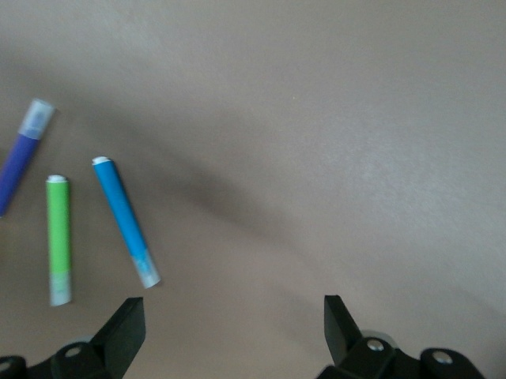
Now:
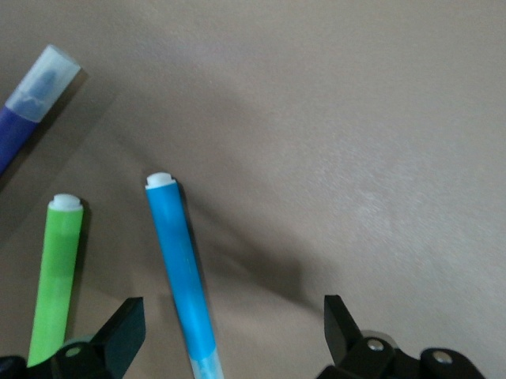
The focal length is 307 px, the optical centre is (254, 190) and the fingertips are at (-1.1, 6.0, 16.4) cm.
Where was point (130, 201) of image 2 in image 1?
[91, 175]
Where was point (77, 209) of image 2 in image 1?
[63, 182]
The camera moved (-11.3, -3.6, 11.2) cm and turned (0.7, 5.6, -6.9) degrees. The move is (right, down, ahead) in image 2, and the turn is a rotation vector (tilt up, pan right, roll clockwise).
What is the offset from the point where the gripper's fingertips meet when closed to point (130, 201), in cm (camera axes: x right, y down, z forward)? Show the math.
Same point in image 1: (91, 175)
Lens distortion: small
With the camera's turn undone = (91, 175) rotated by (-0.7, -5.6, 6.9) degrees = (54, 155)
Shift in x = 54 − 130 = -76 px
Pixels from centre = 54 − 254 = -200 px
Depth = (focal length × move right − pixels from centre × move ahead) / shift = (307 × (-11.3) − (-200) × 11.2) / (-76) = (-3469.1 − (-2240)) / (-76) = -1229.1 / (-76) = 16.2 cm
Right of the camera = (x − centre x) × depth / focal length = (130 − 254) × 16.2 / 307 = -6.5 cm
Down from the camera = (y − centre y) × depth / focal length = (201 − 190) × 16.2 / 307 = 0.6 cm
From the fingertips = (right, down, depth) − fingertips = (-6.5, 0.6, 16.2) − (-1.1, 6.0, 16.4) = (-5.4, -5.4, -0.2) cm
If I closed now, would that point be between the fingertips? no
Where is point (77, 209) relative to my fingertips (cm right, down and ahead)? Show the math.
Same point in image 1: (63, 182)
Lens distortion: small
With the camera's turn undone = (63, 182) rotated by (-0.7, -5.6, 6.9) degrees = (21, 159)
Shift in x = 21 − 77 = -56 px
Pixels from centre = 21 − 254 = -233 px
Depth = (focal length × move right − pixels from centre × move ahead) / shift = (307 × (-11.3) − (-233) × 11.2) / (-56) = (-3469.1 − (-2609.6)) / (-56) = -859.5 / (-56) = 15.3 cm
Right of the camera = (x − centre x) × depth / focal length = (77 − 254) × 15.3 / 307 = -8.8 cm
Down from the camera = (y − centre y) × depth / focal length = (209 − 190) × 15.3 / 307 = 0.9 cm
From the fingertips = (right, down, depth) − fingertips = (-8.8, 0.9, 15.3) − (-1.1, 6.0, 16.4) = (-7.7, -5.1, -1.1) cm
If I closed now, would that point be between the fingertips? no
